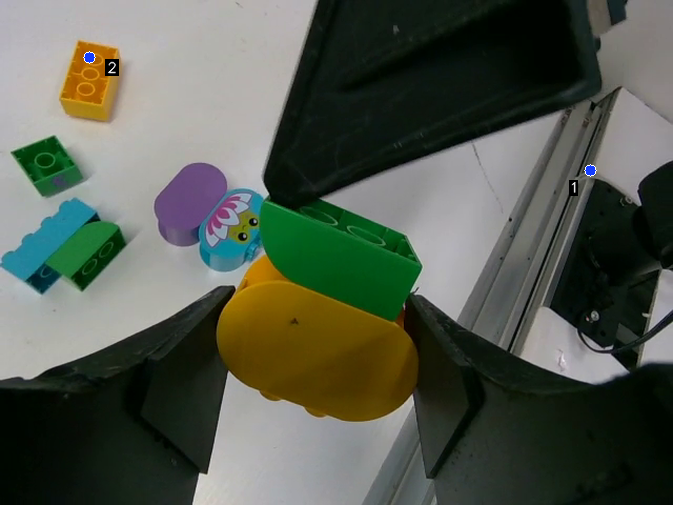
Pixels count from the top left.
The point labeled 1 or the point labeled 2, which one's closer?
The point labeled 2
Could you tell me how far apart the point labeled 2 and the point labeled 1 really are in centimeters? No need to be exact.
54 cm
